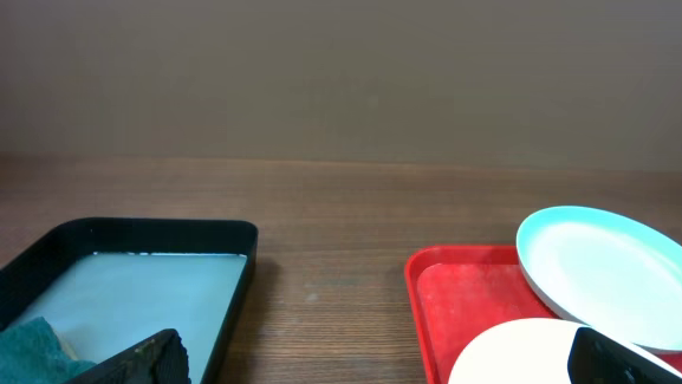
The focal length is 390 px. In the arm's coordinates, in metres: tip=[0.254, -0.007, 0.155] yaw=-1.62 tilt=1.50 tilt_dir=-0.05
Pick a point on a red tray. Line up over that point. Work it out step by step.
Red tray: at (471, 294)
Spot straight below the gripper: below the image
Error right in the image ~ 0.098 m
Error up in the image ~ 0.210 m
Image right, in the arm's axes = (cos(yaw), sin(yaw)) = (cos(-1.62), sin(-1.62)) = (-0.049, -0.999)
Image up, in the arm's axes = (-sin(yaw), cos(yaw)) = (0.999, -0.049)
Move = error right * image right + error up * image up = 0.098 * (-0.049, -0.999) + 0.210 * (0.999, -0.049) = (0.205, -0.108) m
New position = tip + move = (0.254, -0.007) + (0.205, -0.108) = (0.459, -0.115) m
Length of the move = sqrt(0.205**2 + (-0.108)**2) = 0.232 m
Lined up to begin with (within 0.02 m)? 0.232 >= 0.02, so no
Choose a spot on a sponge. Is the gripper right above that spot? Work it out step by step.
Sponge: at (38, 364)
Spot straight below the gripper: below the image
Error right in the image ~ -0.206 m
Error up in the image ~ 0.094 m
Image right, in the arm's axes = (cos(yaw), sin(yaw)) = (cos(-1.62), sin(-1.62)) = (-0.049, -0.999)
Image up, in the arm's axes = (-sin(yaw), cos(yaw)) = (0.999, -0.049)
Move = error right * image right + error up * image up = -0.206 * (-0.049, -0.999) + 0.094 * (0.999, -0.049) = (0.104, 0.201) m
New position = tip + move = (0.254, -0.007) + (0.104, 0.201) = (0.358, 0.194) m
Length of the move = sqrt(0.104**2 + 0.201**2) = 0.226 m
Lined up (within 0.02 m)? 0.226 >= 0.02, so no
